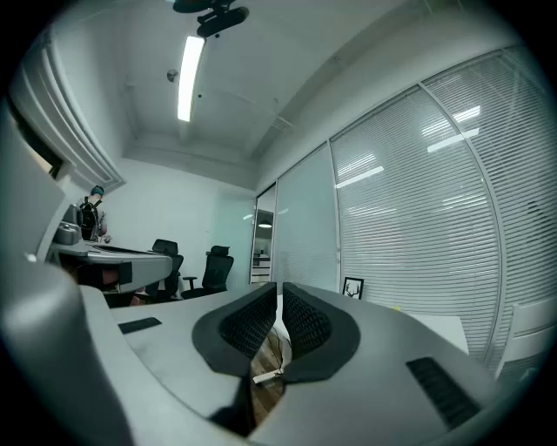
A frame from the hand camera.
> I'm trying to tell which is farther from the camera, the spot at pixel (358, 129) or the spot at pixel (228, 210).
The spot at pixel (228, 210)
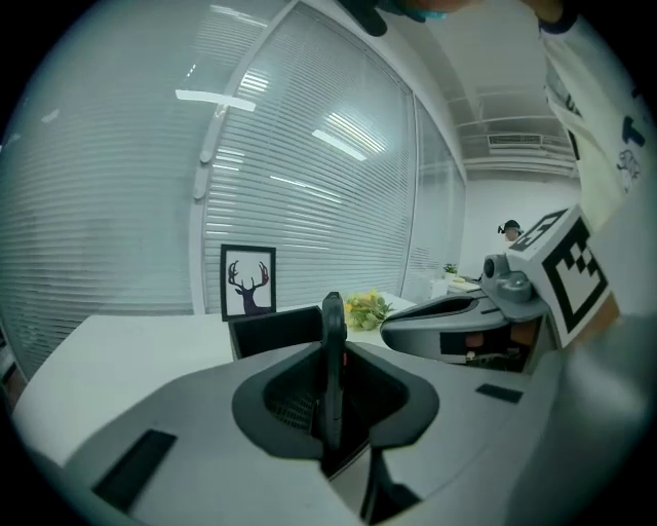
> I'm trying to tell which is farther from the camera, the spot at pixel (311, 130) or the spot at pixel (225, 274).
The spot at pixel (311, 130)
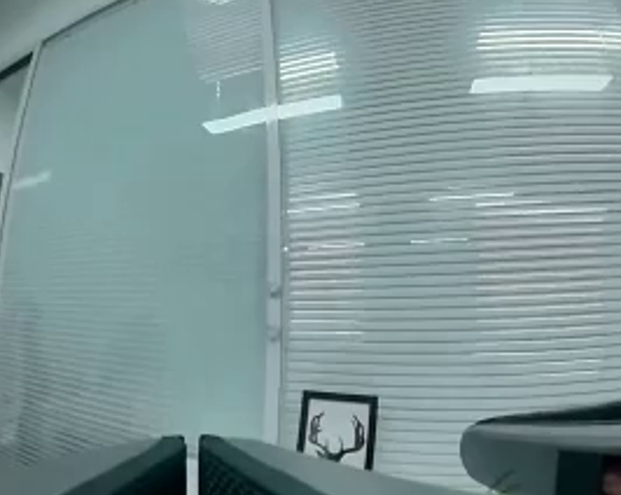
> I'm trying to tell which is farther from the camera, the spot at pixel (274, 367) or the spot at pixel (71, 227).
The spot at pixel (71, 227)
